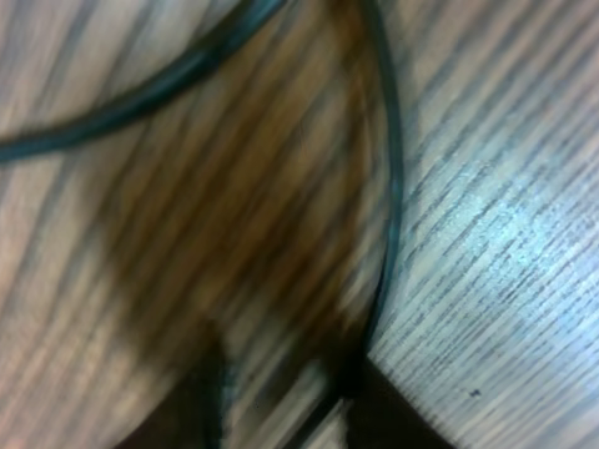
Q: Let me know the depth of the point at [559, 142]. Use inches. Tell me briefly.
A: 3.0 inches.
Q: The point at [21, 57] is less than 6 inches from camera, true? Write 1 for yes and 0 for no.
A: 1
Q: Given the point at [122, 349] and the point at [427, 66], return the one farther from the camera. Tell me briefly.
A: The point at [122, 349] is farther.
Q: Find the distance between the point at [204, 218] and the camera. Use inches. Tell me briefly.
A: I'd say 3.2 inches.
Q: Tell me the distance between the point at [122, 349] and the point at [285, 333]. Use inches. Tell me briefly.
A: Just about 1.5 inches.
Q: What's the length of the vector from the point at [427, 66] to the point at [21, 57] (inches)? Tell me briefly.
A: It comes to 2.8 inches.
Q: Can you tell how far the point at [298, 312] is from the camera (inches)? Tell me briefly.
A: 3.6 inches, roughly.
Q: What is the distance between the camera and the point at [285, 333] (inches)? Tell me briefly.
A: Close to 3.7 inches.
